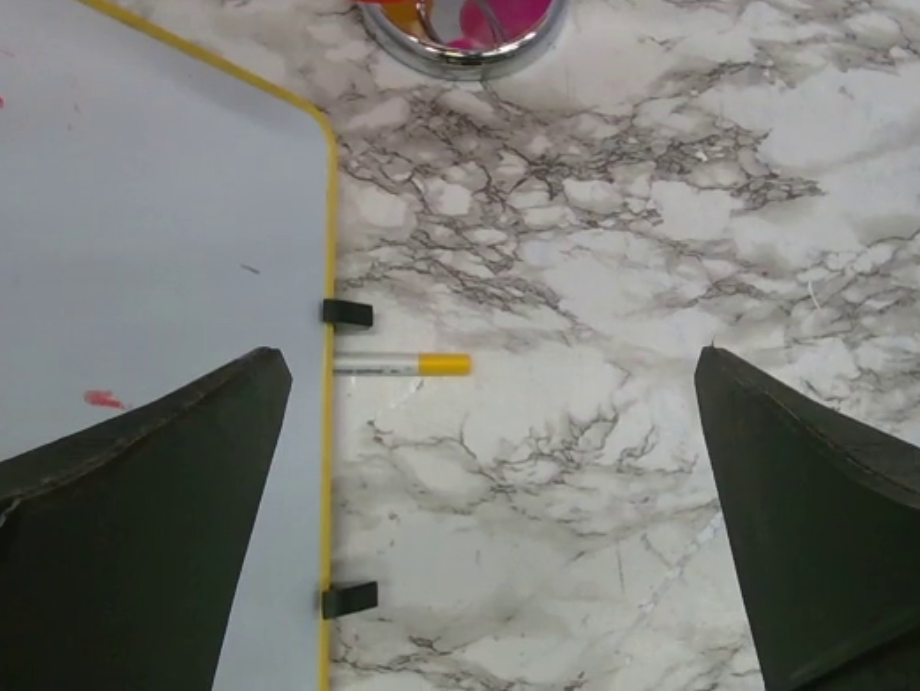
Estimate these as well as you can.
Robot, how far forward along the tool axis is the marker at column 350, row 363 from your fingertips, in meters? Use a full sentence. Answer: Along where the gripper points, the separation between its tips and the marker at column 350, row 363 is 0.137 meters.
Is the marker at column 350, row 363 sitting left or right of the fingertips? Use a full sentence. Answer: To line up with the marker at column 350, row 363, the gripper must shift left.
